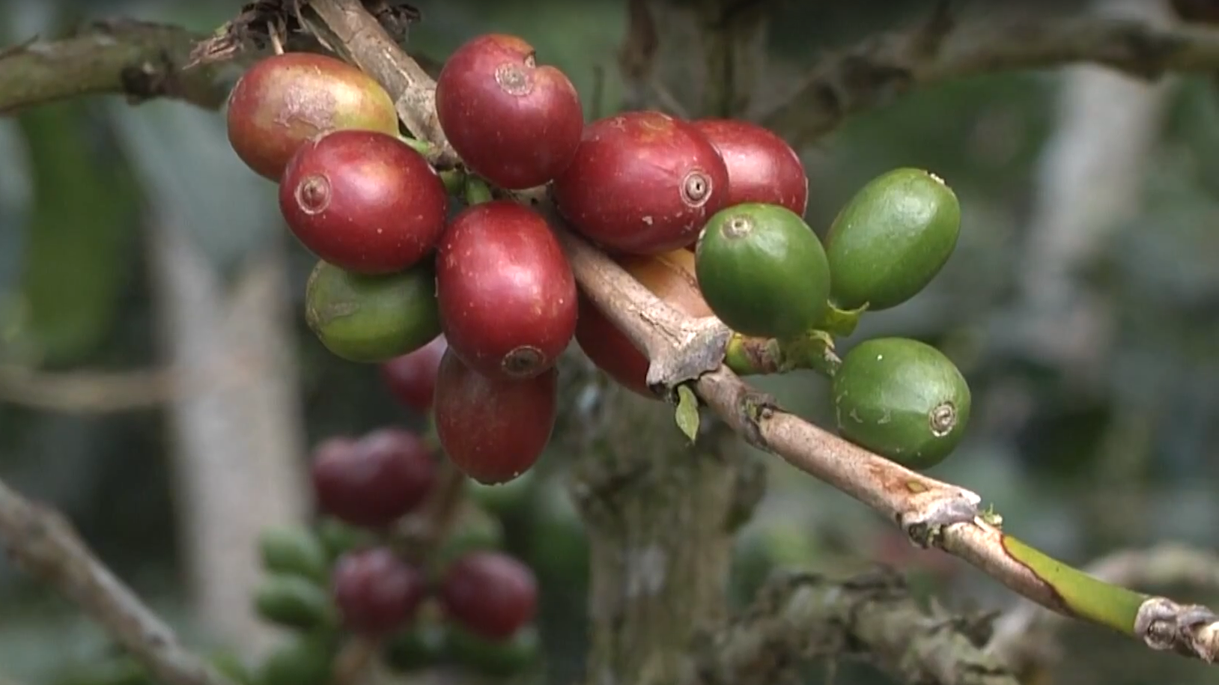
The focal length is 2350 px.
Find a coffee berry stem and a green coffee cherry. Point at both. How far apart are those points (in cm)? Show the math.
Coffee berry stem: pixel (782, 354), depth ≈ 20.6 cm
Green coffee cherry: pixel (892, 239), depth ≈ 21.0 cm
Offset across the image ≈ 1.4 cm
Depth offset = 21.0 − 20.6 = 0.4 cm
Total distance = √(offset across the image² + depth offset²) = √(1.4² + 0.4²) = 1.5 cm
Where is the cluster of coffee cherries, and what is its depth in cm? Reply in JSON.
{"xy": [608, 200], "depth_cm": 21.3}
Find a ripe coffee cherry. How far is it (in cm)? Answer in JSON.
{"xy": [505, 290], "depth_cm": 20.5}
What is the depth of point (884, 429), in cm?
19.8
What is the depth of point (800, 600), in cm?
28.9
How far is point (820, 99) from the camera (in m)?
0.313
